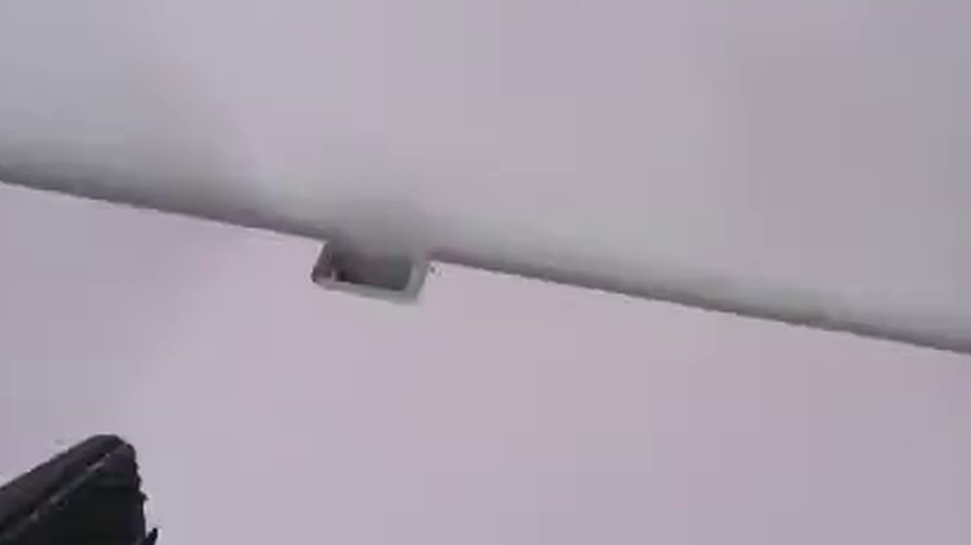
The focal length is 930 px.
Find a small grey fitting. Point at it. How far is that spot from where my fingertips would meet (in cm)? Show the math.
Where the fingertips would meet: pixel (585, 482), depth ≈ 9.5 cm
Small grey fitting: pixel (370, 266), depth ≈ 55.1 cm
Forward = object depth - fingertip depth = 55.1 - 9.5 = 45.6 cm
Right of the fingertips ≈ -12.5 cm
Down from the fingertips ≈ 3.8 cm
Distance = sqrt(forward^2 + right^2 + down^2) = sqrt(45.6^2 + (-12.5)^2 + 3.8^2) = 47.4 cm
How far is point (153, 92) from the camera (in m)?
0.519
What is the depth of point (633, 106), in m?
0.448
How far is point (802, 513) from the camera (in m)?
0.449
